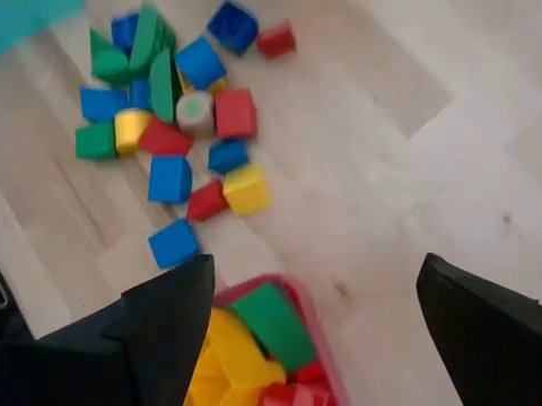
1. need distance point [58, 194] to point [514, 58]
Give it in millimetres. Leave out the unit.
421
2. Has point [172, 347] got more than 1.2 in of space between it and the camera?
Yes.
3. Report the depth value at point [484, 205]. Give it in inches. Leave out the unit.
10.3
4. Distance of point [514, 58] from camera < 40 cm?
Yes.
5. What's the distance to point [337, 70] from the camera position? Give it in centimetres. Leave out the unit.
30.6
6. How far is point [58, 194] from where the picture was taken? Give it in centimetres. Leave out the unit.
37.0
